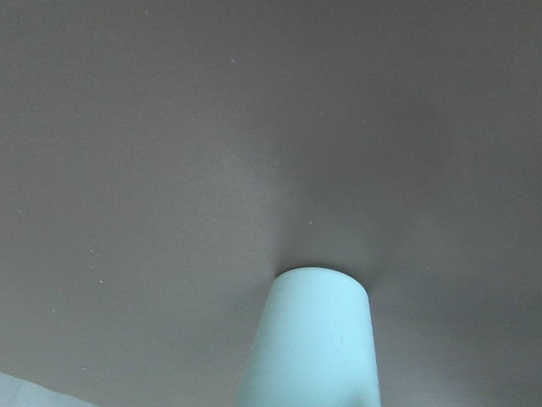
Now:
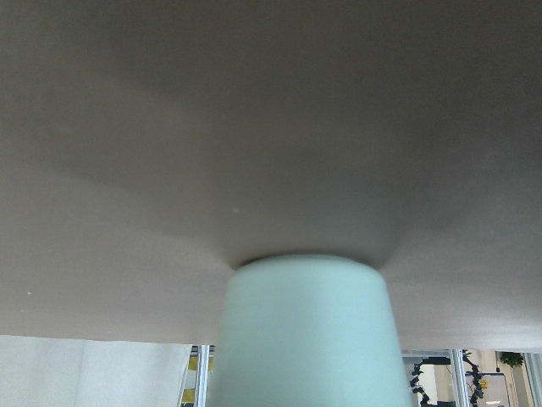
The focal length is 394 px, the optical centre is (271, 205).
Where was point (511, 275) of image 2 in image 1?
[439, 322]
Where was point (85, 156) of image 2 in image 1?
[270, 175]
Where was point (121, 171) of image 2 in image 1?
[278, 186]
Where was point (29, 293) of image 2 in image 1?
[96, 283]
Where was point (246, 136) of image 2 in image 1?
[341, 181]
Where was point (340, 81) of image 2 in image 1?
[383, 167]
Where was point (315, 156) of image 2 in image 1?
[362, 197]
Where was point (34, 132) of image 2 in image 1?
[262, 160]
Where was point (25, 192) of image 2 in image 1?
[221, 188]
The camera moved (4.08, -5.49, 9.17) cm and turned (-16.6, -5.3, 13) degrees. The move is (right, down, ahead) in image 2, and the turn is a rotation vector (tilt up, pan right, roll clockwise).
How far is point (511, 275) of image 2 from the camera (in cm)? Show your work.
Same point in image 1: (439, 322)
Lens distortion: small
Without the rotation = (439, 322) rotated by (16.6, 5.3, -13) degrees = (488, 163)
Parallax in y = 163 - 275 = -112 px
Pixels from centre = 163 - 205 = -42 px
Depth = (focal length · move down - pixels from centre · move ahead) / parallax = (394 · (-5.49) - (-42) · 9.17) / (-112) = (-2163.06 - (-385.14)) / (-112) = -1777.92 / (-112) = 15.9 cm
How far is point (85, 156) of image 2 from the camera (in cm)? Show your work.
Same point in image 1: (270, 175)
Lens distortion: small
Without the rotation = (270, 175) rotated by (16.6, 5.3, -13) degrees = (287, 52)
Parallax in x = 287 - 85 = 202 px
Pixels from centre = 287 - 271 = 16 px
Depth = (focal length · move right - pixels from centre · move ahead) / parallax = (394 · 4.08 - 16 · 9.17) / 202 = (1607.52 - 146.72) / 202 = 1460.8 / 202 = 7.2 cm
